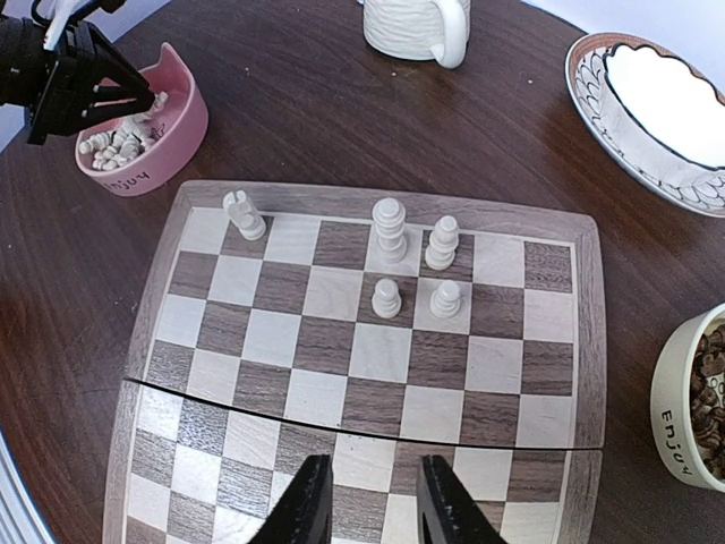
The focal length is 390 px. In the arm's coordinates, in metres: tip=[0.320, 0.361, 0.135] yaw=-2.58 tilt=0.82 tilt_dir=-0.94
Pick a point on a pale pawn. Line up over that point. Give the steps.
Pale pawn: at (442, 248)
Spot straight below the gripper: (389, 451)
Offset right in the image ~ 0.030 m
Offset up in the image ~ 0.098 m
Image right, in the arm's axes = (cos(yaw), sin(yaw)) = (cos(-2.58), sin(-2.58)) = (-0.846, -0.533)
Image up, in the arm's axes = (-sin(yaw), cos(yaw)) = (0.533, -0.846)
Move = offset right * image right + offset up * image up = 0.030 * (-0.846, -0.533) + 0.098 * (0.533, -0.846) = (0.027, -0.099) m
New position = tip + move = (0.320, 0.361) + (0.027, -0.099) = (0.347, 0.262) m
Length of the move = sqrt(0.027**2 + (-0.099)**2) = 0.103 m
Already lined up (within 0.02 m)? 0.103 >= 0.02, so no
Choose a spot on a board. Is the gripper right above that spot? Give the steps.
Board: at (263, 329)
Spot straight below the gripper: (389, 451)
Offset right in the image ~ -0.069 m
Offset up in the image ~ 0.066 m
Image right, in the arm's axes = (cos(yaw), sin(yaw)) = (cos(-2.58), sin(-2.58)) = (-0.846, -0.533)
Image up, in the arm's axes = (-sin(yaw), cos(yaw)) = (0.533, -0.846)
Move = offset right * image right + offset up * image up = -0.069 * (-0.846, -0.533) + 0.066 * (0.533, -0.846) = (0.094, -0.019) m
New position = tip + move = (0.320, 0.361) + (0.094, -0.019) = (0.414, 0.342) m
Length of the move = sqrt(0.094**2 + (-0.019)**2) = 0.096 m
Lined up (within 0.02 m)? 0.096 >= 0.02, so no
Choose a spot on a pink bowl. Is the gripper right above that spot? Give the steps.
Pink bowl: at (179, 127)
Spot straight below the gripper: (389, 451)
Offset right in the image ~ -0.154 m
Offset up in the image ~ 0.221 m
Image right, in the arm's axes = (cos(yaw), sin(yaw)) = (cos(-2.58), sin(-2.58)) = (-0.846, -0.533)
Image up, in the arm's axes = (-sin(yaw), cos(yaw)) = (0.533, -0.846)
Move = offset right * image right + offset up * image up = -0.154 * (-0.846, -0.533) + 0.221 * (0.533, -0.846) = (0.248, -0.105) m
New position = tip + move = (0.320, 0.361) + (0.248, -0.105) = (0.568, 0.256) m
Length of the move = sqrt(0.248**2 + (-0.105)**2) = 0.269 m
Lined up (within 0.02 m)? 0.269 >= 0.02, so no
